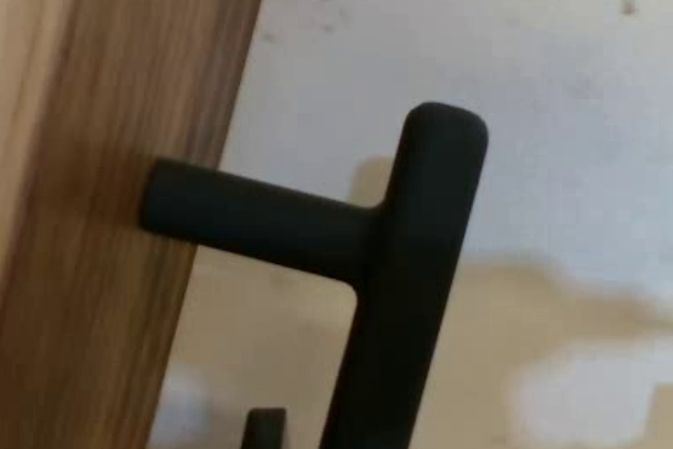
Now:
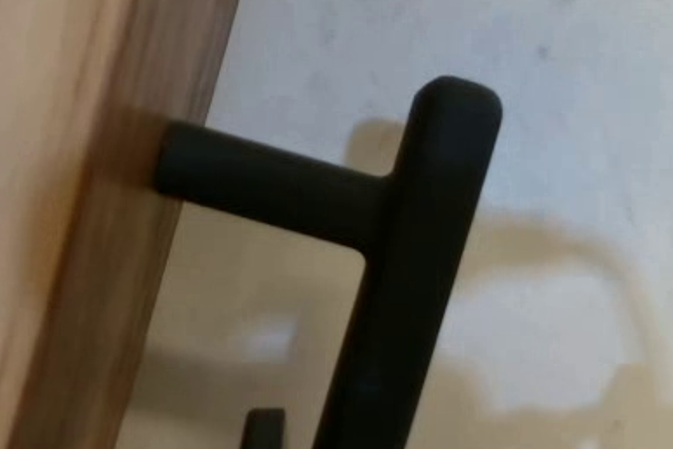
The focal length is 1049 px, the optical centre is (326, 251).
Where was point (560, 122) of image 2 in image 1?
out of view
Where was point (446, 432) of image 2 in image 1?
out of view
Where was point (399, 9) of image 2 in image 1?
out of view
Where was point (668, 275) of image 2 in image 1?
out of view
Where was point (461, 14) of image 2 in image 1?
out of view
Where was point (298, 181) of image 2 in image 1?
moved
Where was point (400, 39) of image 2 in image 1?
out of view
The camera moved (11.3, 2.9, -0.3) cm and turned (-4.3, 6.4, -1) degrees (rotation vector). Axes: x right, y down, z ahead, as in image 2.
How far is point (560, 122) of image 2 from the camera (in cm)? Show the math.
Match in image 1: out of view, so can't triangulate
Depth ≈ 24.8 cm
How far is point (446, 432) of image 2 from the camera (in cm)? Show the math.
Match in image 1: out of view, so can't triangulate
Depth ≈ 25.3 cm
